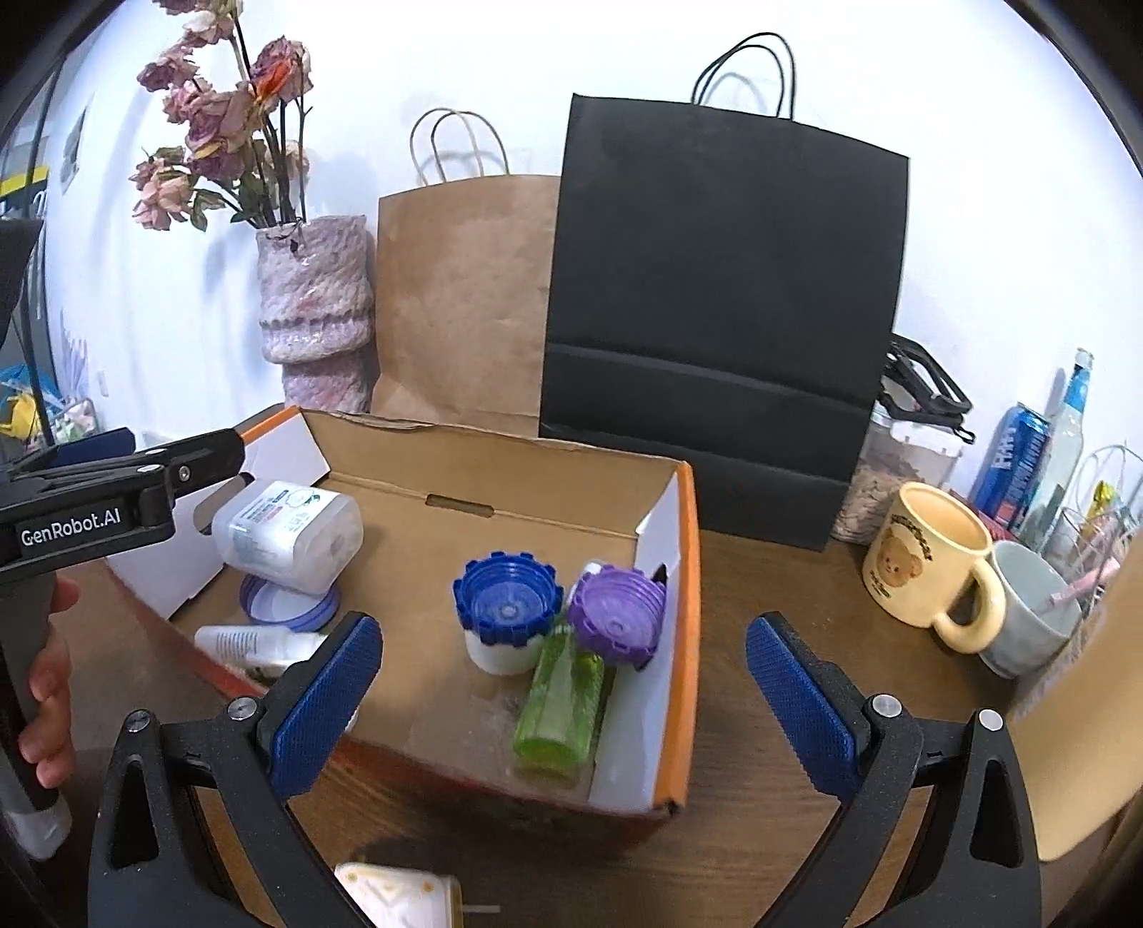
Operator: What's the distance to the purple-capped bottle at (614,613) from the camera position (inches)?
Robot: 7.5 inches
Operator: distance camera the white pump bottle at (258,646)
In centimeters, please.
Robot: 17.0 centimeters
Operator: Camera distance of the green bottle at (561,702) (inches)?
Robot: 6.7 inches
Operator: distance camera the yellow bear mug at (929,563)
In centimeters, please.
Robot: 22.1 centimeters
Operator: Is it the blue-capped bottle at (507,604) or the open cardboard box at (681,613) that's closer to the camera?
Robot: the open cardboard box
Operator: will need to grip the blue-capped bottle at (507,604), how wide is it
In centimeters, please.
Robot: 5.2 centimeters
